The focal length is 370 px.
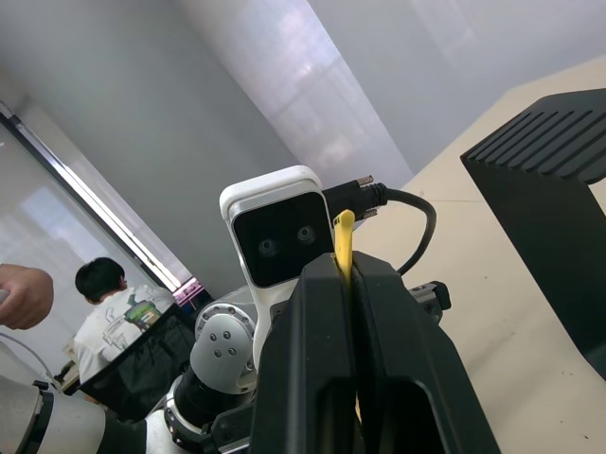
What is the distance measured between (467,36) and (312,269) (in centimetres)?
108.5

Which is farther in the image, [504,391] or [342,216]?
[504,391]

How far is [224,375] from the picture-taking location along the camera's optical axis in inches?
10.67

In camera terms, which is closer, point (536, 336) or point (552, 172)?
point (552, 172)

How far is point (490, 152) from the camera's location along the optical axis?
0.189 meters

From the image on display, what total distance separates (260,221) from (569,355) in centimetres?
23.8

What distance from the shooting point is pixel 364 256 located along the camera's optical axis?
88 mm

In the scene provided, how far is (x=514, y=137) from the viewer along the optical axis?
0.186 metres

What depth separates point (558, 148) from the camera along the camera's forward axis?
0.161 meters

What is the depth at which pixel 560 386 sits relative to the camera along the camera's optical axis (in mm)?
241

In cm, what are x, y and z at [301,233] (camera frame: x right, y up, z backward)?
(0.0, -0.3, -17.0)

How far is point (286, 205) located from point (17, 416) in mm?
240

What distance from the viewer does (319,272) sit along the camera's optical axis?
0.257 feet

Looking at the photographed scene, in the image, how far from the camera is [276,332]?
69mm

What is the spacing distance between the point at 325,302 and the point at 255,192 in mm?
102

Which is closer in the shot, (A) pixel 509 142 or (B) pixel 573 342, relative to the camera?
(A) pixel 509 142

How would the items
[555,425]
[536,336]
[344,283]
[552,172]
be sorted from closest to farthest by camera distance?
[344,283]
[552,172]
[555,425]
[536,336]

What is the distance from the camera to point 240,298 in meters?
0.270

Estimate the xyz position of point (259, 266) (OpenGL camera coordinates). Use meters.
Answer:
(-0.019, -0.018, -0.169)

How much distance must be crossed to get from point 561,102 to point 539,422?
0.189 metres

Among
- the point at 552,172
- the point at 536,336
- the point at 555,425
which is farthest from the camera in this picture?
the point at 536,336

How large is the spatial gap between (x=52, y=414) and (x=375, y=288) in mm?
297

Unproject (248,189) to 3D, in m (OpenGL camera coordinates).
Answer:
(-0.023, 0.016, -0.165)
